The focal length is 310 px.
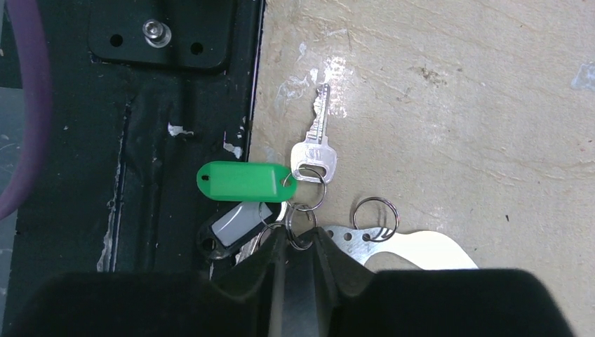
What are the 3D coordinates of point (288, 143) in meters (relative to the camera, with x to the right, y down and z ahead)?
(-0.008, -0.015, 0.162)

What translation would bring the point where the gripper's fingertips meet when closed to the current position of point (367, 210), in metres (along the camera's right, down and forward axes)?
(0.036, -0.006, 0.013)

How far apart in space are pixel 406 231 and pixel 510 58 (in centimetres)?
11.0

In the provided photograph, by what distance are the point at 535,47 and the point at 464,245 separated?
11.5cm

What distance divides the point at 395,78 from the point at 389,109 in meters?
0.018

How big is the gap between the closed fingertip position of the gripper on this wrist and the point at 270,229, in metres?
0.019

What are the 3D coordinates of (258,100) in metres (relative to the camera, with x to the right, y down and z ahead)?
(-0.024, -0.039, 0.163)

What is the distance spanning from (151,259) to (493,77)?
0.206 meters

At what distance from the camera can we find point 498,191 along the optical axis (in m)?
0.162

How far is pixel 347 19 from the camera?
0.165 metres

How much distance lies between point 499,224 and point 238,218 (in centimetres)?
13.9

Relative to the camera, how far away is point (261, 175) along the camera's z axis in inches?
5.84

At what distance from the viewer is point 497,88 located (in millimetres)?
164

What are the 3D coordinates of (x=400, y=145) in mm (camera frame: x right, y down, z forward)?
(52, -14, 163)

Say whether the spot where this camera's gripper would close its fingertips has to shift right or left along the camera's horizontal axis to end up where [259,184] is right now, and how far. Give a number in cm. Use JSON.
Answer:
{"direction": "left", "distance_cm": 1.9}

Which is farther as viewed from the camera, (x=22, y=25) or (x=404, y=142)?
(x=404, y=142)

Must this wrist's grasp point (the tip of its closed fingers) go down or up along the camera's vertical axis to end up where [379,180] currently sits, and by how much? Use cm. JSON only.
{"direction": "up", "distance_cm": 2.2}

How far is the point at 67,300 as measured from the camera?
3.2 centimetres

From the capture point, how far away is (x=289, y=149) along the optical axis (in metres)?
0.162

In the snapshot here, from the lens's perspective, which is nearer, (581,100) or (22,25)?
(22,25)

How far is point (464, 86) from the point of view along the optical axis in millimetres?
164

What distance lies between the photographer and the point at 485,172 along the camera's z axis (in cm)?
16.3

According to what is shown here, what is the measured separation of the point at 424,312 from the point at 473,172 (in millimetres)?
154

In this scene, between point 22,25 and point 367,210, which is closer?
point 22,25

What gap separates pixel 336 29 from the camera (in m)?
0.164
